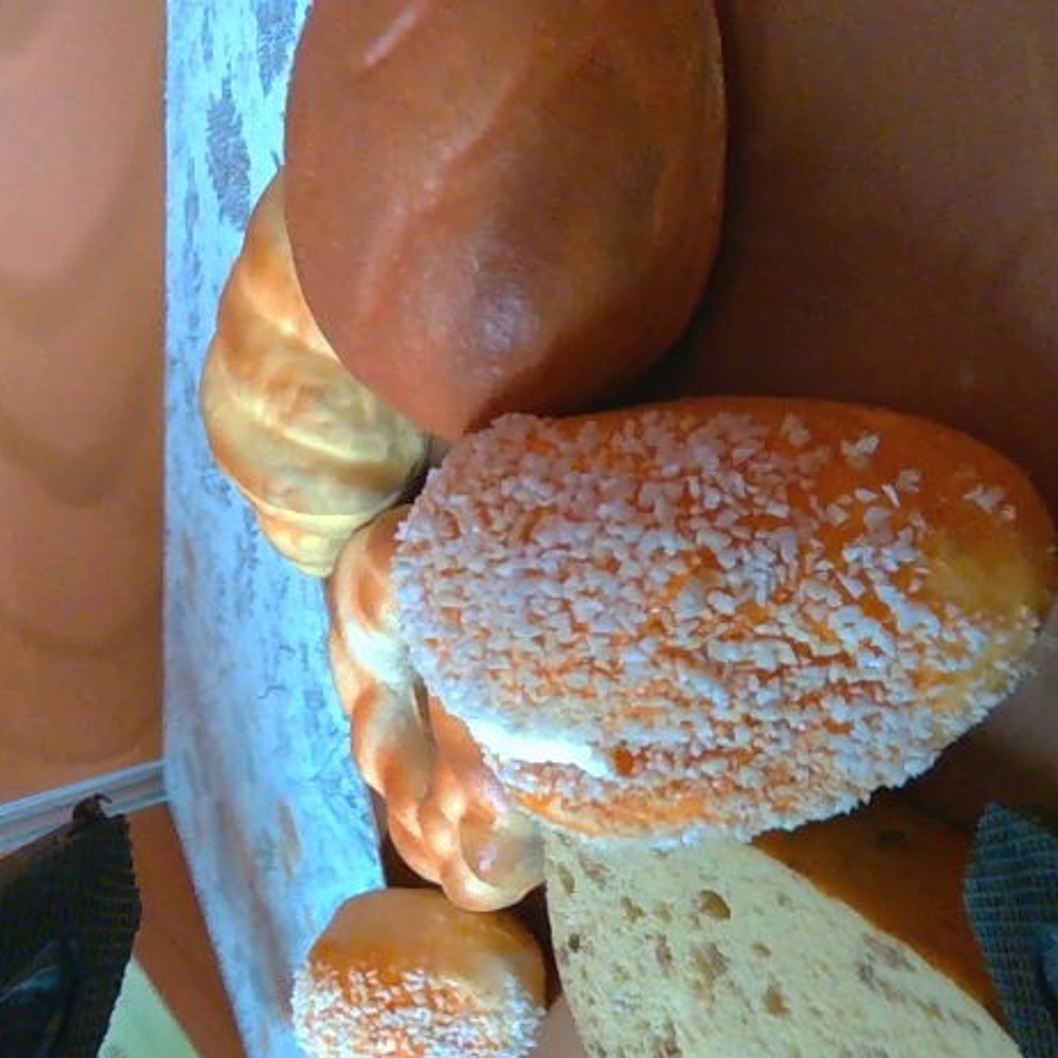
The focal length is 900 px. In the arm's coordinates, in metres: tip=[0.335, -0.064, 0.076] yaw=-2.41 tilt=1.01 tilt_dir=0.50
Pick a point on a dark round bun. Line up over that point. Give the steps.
Dark round bun: at (500, 184)
Going straight down, the gripper lands at: (687, 804)
Error right in the picture ≈ -0.037 m
Error up in the picture ≈ 0.072 m
Picture right, in the arm's axes = (cos(yaw), sin(yaw)) = (cos(-2.41), sin(-2.41)) = (-0.744, -0.668)
Picture up, in the arm's axes = (-sin(yaw), cos(yaw)) = (0.668, -0.744)
Move = error right · picture right + error up · picture up = -0.037 · (-0.744, -0.668) + 0.072 · (0.668, -0.744) = (0.076, -0.029) m
New position = tip + move = (0.335, -0.064) + (0.076, -0.029) = (0.411, -0.093) m
Length of the move = √(0.076² + (-0.029)²) = 0.081 m
Lined up to begin with (within 0.02 m)? 0.081 ≥ 0.02, so no
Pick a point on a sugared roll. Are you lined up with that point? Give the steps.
Sugared roll: at (717, 608)
Going straight down, the gripper lands at: (687, 804)
Error right in the picture ≈ 0.004 m
Error up in the picture ≈ 0.026 m
Picture right, in the arm's axes = (cos(yaw), sin(yaw)) = (cos(-2.41), sin(-2.41)) = (-0.744, -0.668)
Picture up, in the arm's axes = (-sin(yaw), cos(yaw)) = (0.668, -0.744)
Move = error right · picture right + error up · picture up = 0.004 · (-0.744, -0.668) + 0.026 · (0.668, -0.744) = (0.014, -0.022) m
New position = tip + move = (0.335, -0.064) + (0.014, -0.022) = (0.349, -0.086) m
Length of the move = √(0.014² + (-0.022)²) = 0.026 m
Lined up (within 0.02 m)? 0.026 ≥ 0.02, so no
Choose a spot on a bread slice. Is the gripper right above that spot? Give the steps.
Bread slice: at (809, 962)
Going straight down, the gripper lands at: (687, 804)
Error right in the picture ≈ 0.004 m
Error up in the picture ≈ -0.028 m
Picture right, in the arm's axes = (cos(yaw), sin(yaw)) = (cos(-2.41), sin(-2.41)) = (-0.744, -0.668)
Picture up, in the arm's axes = (-sin(yaw), cos(yaw)) = (0.668, -0.744)
Move = error right · picture right + error up · picture up = 0.004 · (-0.744, -0.668) + (-0.028) · (0.668, -0.744) = (-0.022, 0.018) m
New position = tip + move = (0.335, -0.064) + (-0.022, 0.018) = (0.313, -0.046) m
Length of the move = √((-0.022)² + 0.018²) = 0.028 m
Lined up (within 0.02 m)? 0.028 ≥ 0.02, so no
